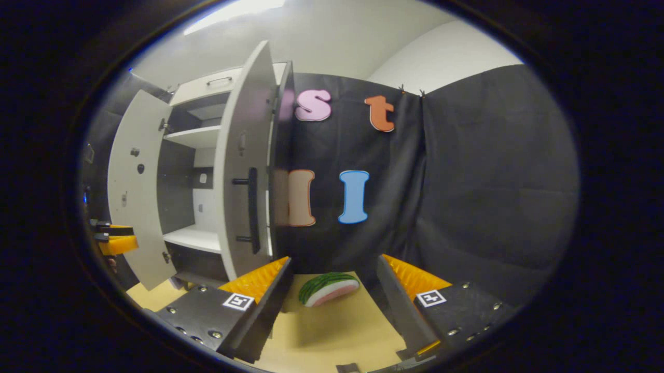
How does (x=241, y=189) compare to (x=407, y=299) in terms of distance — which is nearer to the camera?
(x=407, y=299)

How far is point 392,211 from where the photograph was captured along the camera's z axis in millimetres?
897

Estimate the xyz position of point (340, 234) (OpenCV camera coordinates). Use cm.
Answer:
(4.1, 28.0, 88.6)

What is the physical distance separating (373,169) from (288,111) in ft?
1.800

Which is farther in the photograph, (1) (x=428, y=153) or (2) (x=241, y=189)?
(1) (x=428, y=153)

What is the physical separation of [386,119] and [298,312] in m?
1.229

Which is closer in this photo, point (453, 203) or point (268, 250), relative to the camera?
point (268, 250)

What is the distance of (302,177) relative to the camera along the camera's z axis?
80.4cm

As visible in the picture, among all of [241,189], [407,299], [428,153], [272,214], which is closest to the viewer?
[407,299]

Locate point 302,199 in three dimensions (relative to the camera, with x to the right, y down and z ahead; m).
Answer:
(-0.153, 0.053, 0.811)

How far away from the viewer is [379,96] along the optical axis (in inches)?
33.84

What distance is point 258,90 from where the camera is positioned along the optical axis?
0.270 metres

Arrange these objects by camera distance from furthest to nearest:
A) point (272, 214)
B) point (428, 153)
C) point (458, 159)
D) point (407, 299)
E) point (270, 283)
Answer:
point (428, 153) → point (458, 159) → point (272, 214) → point (270, 283) → point (407, 299)

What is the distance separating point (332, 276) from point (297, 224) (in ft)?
1.134

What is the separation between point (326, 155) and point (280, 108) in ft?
1.371

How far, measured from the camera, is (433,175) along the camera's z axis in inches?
32.87

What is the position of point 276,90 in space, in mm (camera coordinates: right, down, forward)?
(-182, -367, 425)

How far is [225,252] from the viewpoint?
0.195 meters

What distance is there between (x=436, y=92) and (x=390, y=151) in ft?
1.972

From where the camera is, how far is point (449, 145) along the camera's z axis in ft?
2.383

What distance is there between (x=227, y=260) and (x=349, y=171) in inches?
29.38

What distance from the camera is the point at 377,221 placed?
2.993 ft

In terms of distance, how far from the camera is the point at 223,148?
18.5cm
